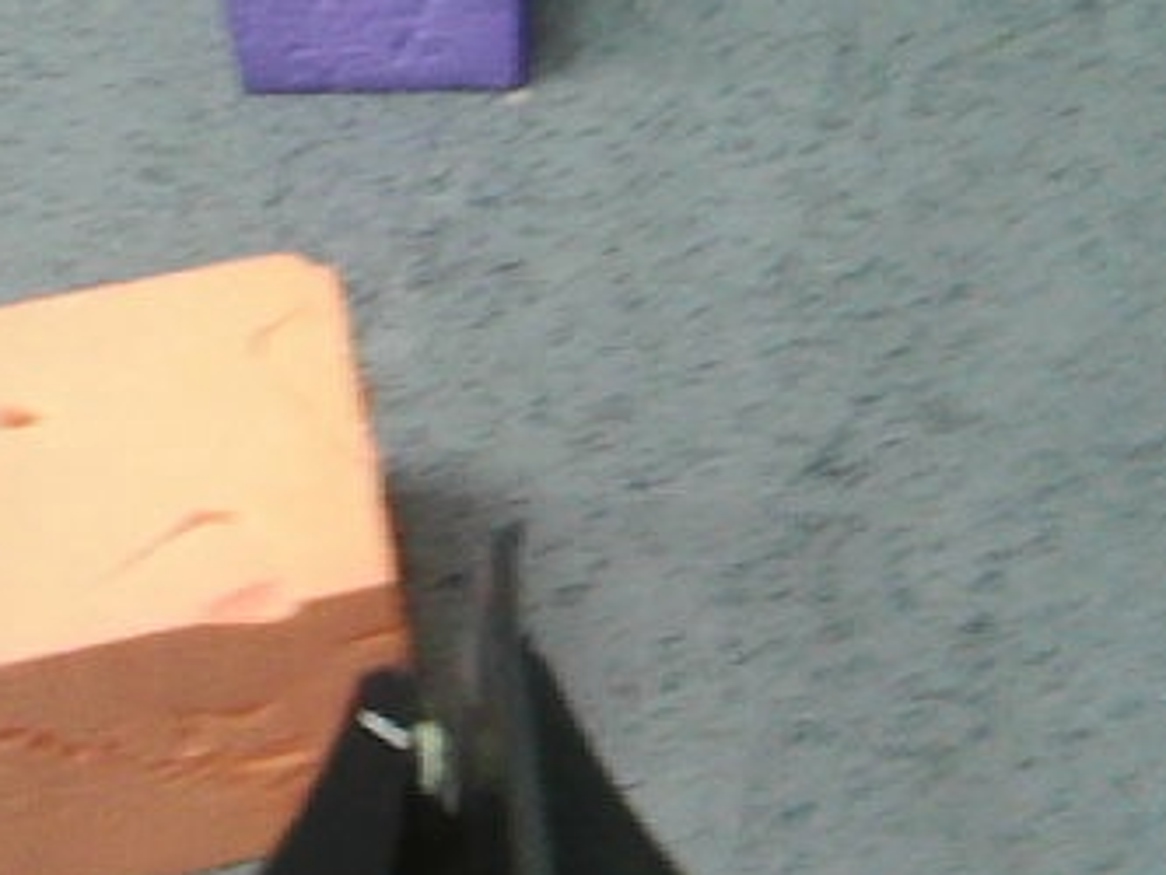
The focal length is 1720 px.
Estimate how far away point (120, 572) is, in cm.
20.8
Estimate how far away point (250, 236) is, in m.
0.332
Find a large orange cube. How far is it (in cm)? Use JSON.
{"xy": [127, 547], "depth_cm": 21.0}
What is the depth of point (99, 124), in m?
0.359
